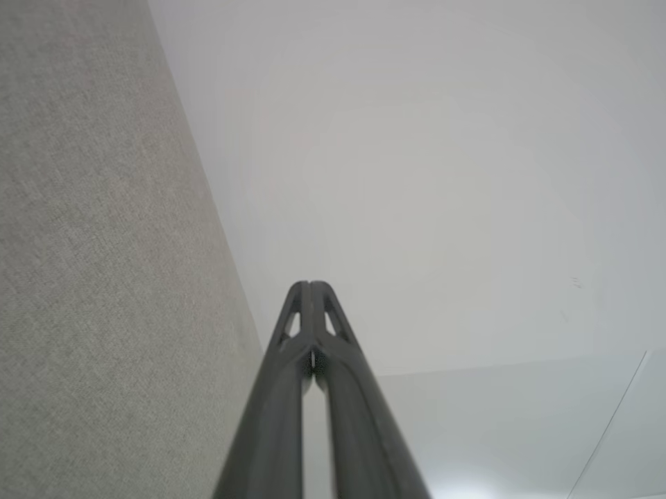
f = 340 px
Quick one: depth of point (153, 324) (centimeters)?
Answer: Around 21.5 cm.
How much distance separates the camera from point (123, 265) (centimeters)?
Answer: Approximately 19.8 cm.
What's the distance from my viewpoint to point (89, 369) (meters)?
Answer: Approximately 0.165 m.
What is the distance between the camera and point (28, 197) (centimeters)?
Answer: It's roughly 14.5 cm from the lens.
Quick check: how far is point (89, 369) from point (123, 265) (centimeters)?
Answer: Just about 6.2 cm.
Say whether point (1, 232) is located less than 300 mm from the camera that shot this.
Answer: yes
